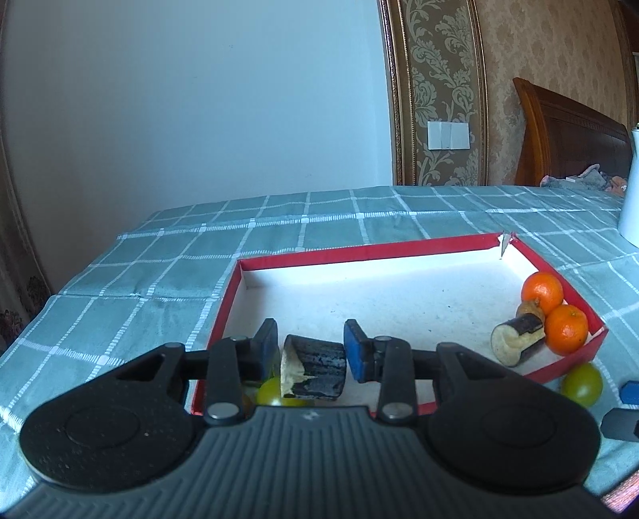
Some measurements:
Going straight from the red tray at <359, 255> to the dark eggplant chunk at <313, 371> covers 19 centimeters.
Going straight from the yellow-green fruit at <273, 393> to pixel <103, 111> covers 89 centimeters.
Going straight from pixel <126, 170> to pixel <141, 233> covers 34 centimeters.
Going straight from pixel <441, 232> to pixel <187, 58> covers 76 centimeters.
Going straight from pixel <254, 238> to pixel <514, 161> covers 113 centimeters.
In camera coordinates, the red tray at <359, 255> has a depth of 31 centimeters.
